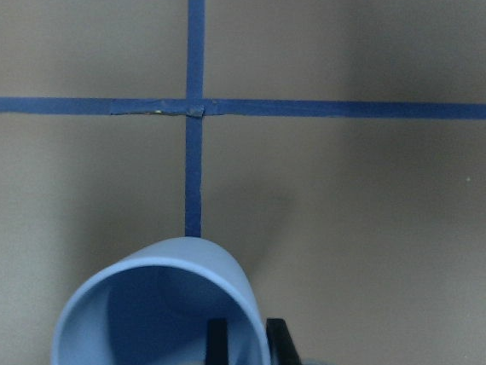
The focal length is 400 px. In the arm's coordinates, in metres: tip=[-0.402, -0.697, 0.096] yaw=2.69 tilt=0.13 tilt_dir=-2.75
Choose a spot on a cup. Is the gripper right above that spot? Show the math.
Cup: at (112, 344)
Going straight down, the gripper lands at: (226, 297)
Gap right in the image ≈ -0.060 m
Gap up in the image ≈ -0.011 m
Image right, in the arm's axes = (cos(yaw), sin(yaw)) = (cos(2.69), sin(2.69)) = (-0.900, 0.436)
Image up, in the arm's axes = (-sin(yaw), cos(yaw)) = (-0.436, -0.900)
Move = gap right * image right + gap up * image up = -0.060 * (-0.900, 0.436) + (-0.011) * (-0.436, -0.900) = (0.059, -0.016) m
Goal = tip + move = (-0.402, -0.697) + (0.059, -0.016) = (-0.343, -0.713) m
Distance to move = sqrt(0.059^2 + (-0.016)^2) = 0.061 m
Lined up (within 0.02 m)? 0.061 >= 0.02, so no
